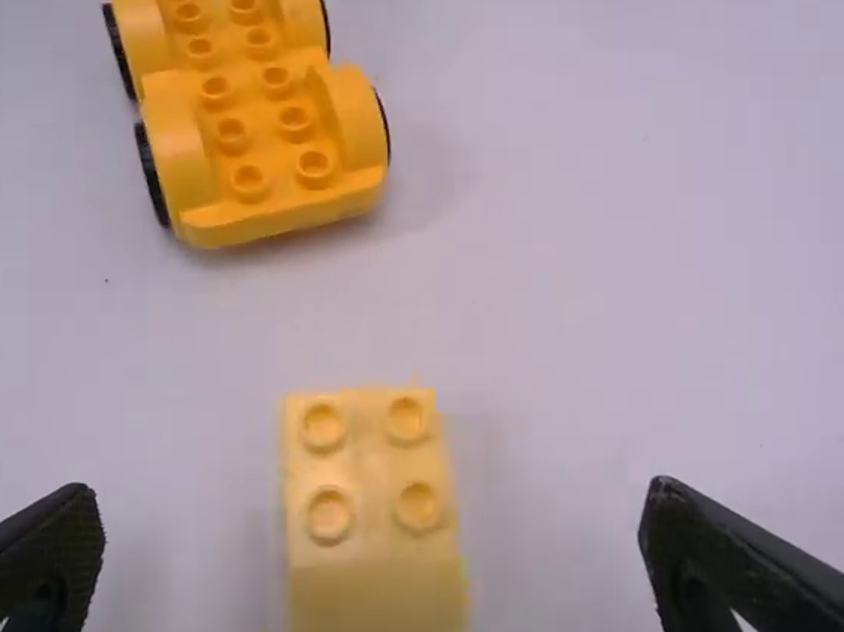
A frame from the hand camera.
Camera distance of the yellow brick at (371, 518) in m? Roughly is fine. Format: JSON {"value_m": 0.10}
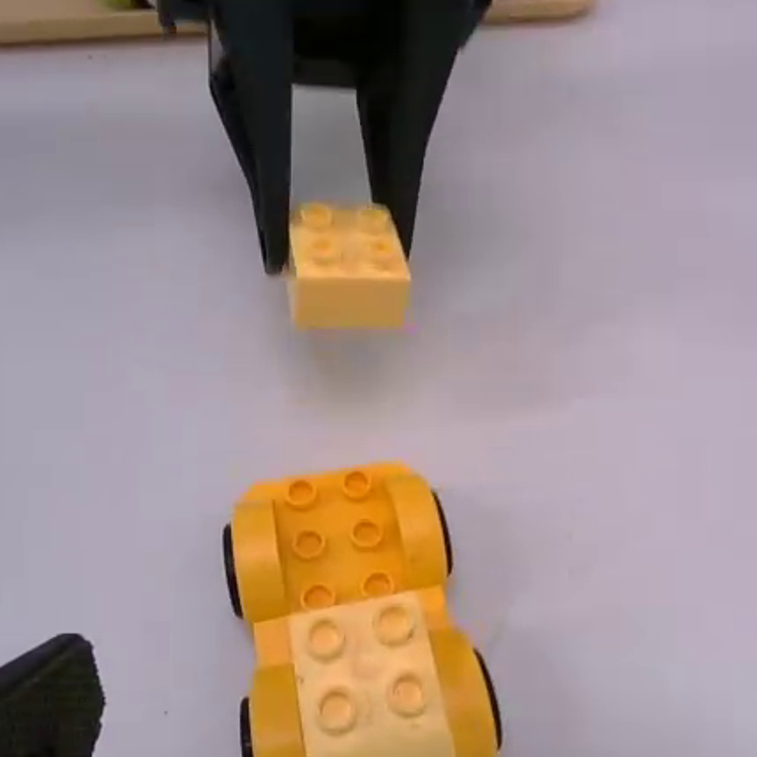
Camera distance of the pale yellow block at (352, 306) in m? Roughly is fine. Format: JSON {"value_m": 0.19}
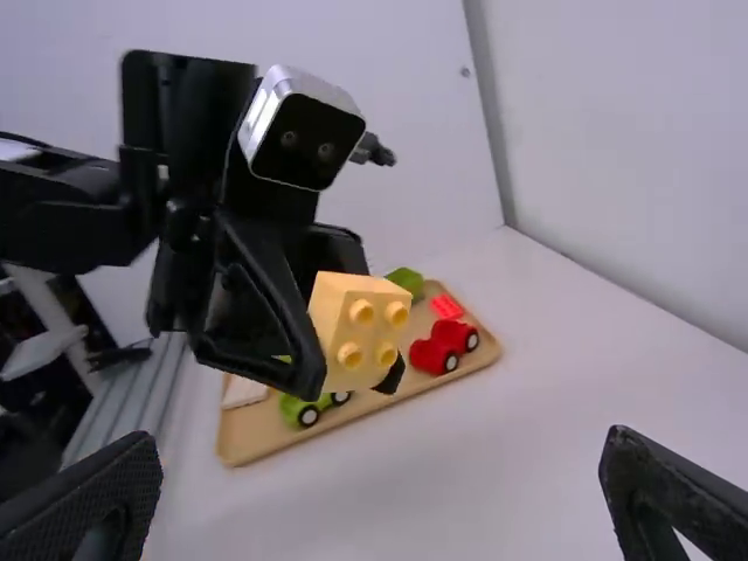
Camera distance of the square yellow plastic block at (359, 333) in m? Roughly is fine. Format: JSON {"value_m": 0.16}
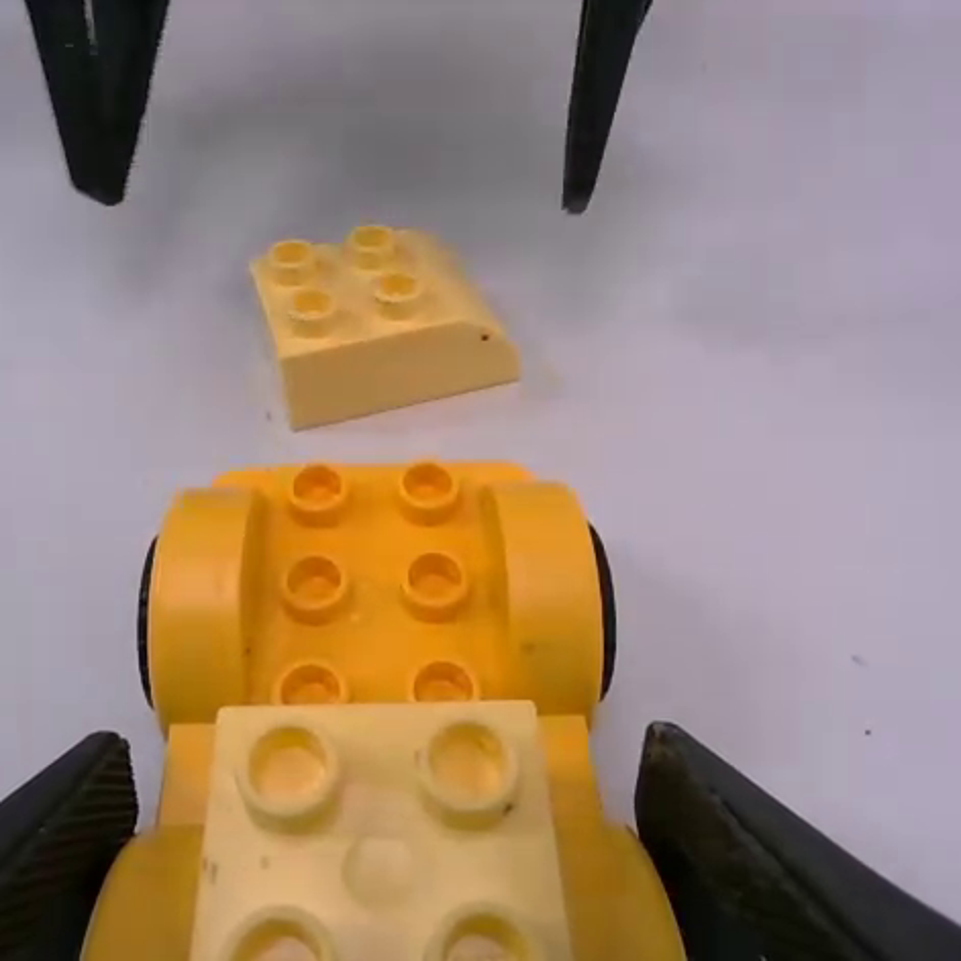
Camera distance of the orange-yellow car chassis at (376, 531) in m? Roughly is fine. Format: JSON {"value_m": 0.11}
